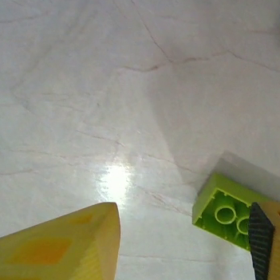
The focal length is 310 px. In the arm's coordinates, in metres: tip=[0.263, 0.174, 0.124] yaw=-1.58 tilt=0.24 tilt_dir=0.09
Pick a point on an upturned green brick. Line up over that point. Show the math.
Upturned green brick: pixel (225, 210)
Going straight down, the gripper lands at: (187, 116)
Gap right in the image ≈ 0.025 m
Gap up in the image ≈ -0.060 m
Image right, in the arm's axes = (cos(yaw), sin(yaw)) = (cos(-1.58), sin(-1.58)) = (-0.009, -1.000)
Image up, in the arm's axes = (-sin(yaw), cos(yaw)) = (1.000, -0.009)
Move = gap right × image right + gap up × image up = 0.025 × (-0.009, -1.000) + (-0.060) × (1.000, -0.009) = (-0.060, -0.024) m
Target = tip + move = (0.263, 0.174) + (-0.060, -0.024) = (0.203, 0.150) m
Distance to move = √((-0.060)² + (-0.024)²) = 0.065 m
Already lined up (within 0.02 m)? 0.065 ≥ 0.02, so no
